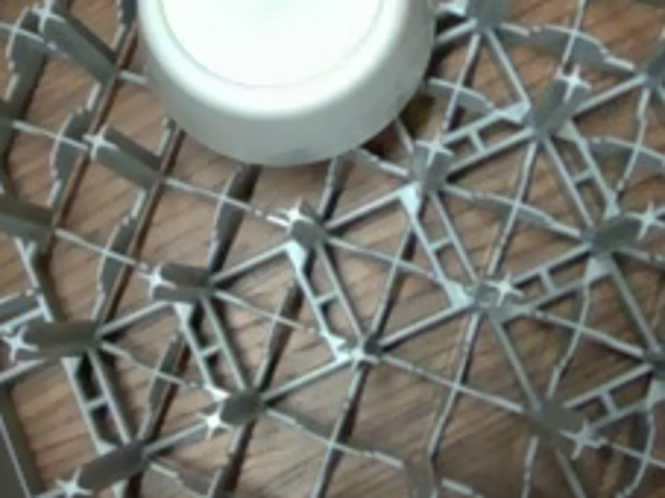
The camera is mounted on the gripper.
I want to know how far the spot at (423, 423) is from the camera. about 39.9cm
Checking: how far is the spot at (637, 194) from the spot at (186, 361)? about 19.9cm
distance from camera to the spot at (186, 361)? about 40.5cm
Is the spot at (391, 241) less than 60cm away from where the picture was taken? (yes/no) yes
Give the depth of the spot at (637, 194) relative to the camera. about 39.6cm
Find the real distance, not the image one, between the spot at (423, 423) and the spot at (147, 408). about 11.4cm
